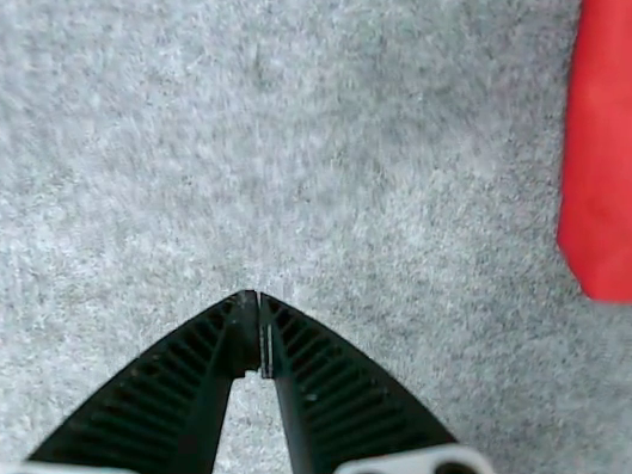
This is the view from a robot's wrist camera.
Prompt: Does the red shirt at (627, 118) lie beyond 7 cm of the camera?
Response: Yes

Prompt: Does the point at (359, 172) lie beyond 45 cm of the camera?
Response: No

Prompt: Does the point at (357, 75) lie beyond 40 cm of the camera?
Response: No

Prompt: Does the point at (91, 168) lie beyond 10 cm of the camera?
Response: Yes

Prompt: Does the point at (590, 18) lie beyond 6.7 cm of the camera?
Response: Yes

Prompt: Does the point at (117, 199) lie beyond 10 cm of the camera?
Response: Yes

